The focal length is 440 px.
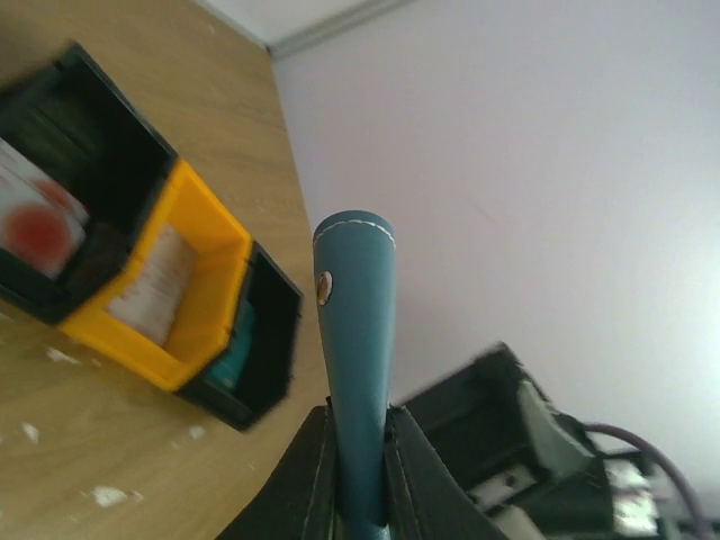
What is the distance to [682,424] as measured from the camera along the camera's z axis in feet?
2.312

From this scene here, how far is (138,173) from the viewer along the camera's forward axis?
16.51 inches

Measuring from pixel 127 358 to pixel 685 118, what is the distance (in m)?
0.809

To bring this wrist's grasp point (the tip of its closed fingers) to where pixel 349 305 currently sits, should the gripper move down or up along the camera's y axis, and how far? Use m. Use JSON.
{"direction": "up", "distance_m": 0.028}

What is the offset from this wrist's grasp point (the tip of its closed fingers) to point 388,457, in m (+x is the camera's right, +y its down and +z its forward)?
(0.005, -0.002, -0.018)

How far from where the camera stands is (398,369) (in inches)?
33.79

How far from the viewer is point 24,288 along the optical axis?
0.995ft

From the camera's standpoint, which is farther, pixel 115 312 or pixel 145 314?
pixel 145 314

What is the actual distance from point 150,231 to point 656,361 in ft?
2.493

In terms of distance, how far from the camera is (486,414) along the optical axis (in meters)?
0.232

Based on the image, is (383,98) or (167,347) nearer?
(167,347)

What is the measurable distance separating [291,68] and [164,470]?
753 mm

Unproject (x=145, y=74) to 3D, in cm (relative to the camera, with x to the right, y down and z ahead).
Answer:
(-24.8, -23.3, 50.9)

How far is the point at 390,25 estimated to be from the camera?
800mm

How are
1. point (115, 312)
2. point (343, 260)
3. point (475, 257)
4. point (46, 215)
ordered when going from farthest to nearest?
1. point (475, 257)
2. point (115, 312)
3. point (46, 215)
4. point (343, 260)

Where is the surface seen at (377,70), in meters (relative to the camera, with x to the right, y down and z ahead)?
(0.035, -0.380, 0.816)

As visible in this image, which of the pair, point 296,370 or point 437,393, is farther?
point 296,370

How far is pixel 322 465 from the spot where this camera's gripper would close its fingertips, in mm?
28

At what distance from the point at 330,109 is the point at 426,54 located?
0.204 metres

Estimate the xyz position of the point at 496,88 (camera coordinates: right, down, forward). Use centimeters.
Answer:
(23.6, -31.9, 75.0)

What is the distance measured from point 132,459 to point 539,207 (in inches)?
26.75

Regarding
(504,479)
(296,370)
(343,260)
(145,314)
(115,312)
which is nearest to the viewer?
(343,260)

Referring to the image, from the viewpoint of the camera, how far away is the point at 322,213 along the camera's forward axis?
87.6cm

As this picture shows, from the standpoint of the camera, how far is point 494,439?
22.8 centimetres

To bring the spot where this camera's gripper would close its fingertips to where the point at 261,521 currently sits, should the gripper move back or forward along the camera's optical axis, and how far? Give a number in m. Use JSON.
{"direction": "back", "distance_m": 0.042}

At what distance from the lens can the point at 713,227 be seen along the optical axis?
660mm

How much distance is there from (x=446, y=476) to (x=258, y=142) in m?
0.726
